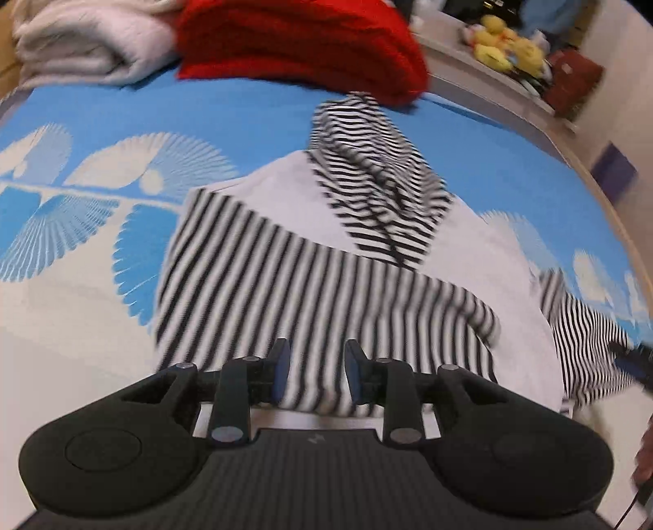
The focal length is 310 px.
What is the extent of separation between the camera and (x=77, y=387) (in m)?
0.195

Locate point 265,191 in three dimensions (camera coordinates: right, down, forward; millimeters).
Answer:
(-64, -101, 355)

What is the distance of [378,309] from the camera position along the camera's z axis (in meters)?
0.302

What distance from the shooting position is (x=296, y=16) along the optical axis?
1.382 ft

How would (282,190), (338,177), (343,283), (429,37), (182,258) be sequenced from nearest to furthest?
(182,258), (343,283), (282,190), (338,177), (429,37)

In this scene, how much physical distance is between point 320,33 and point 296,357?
0.579 meters

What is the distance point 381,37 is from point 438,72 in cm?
63.9

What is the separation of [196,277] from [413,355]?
220 millimetres

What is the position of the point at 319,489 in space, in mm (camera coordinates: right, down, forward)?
(0, 39, 45)

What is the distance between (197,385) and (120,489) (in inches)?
2.06

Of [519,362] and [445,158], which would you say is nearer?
[519,362]

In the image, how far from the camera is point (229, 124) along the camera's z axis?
447mm

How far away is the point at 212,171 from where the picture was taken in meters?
0.374

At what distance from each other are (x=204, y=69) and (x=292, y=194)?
448 millimetres

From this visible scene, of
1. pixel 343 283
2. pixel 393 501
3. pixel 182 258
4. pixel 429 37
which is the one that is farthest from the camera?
pixel 429 37

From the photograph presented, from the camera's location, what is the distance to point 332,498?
43 millimetres

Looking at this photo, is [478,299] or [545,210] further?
[545,210]

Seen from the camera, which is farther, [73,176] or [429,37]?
[429,37]

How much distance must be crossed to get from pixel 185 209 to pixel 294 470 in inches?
12.08

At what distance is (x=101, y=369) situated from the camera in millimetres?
212

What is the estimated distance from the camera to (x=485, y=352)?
0.962 ft

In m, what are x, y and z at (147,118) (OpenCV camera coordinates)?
(-0.305, -0.280, 0.427)

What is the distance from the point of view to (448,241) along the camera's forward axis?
0.383m
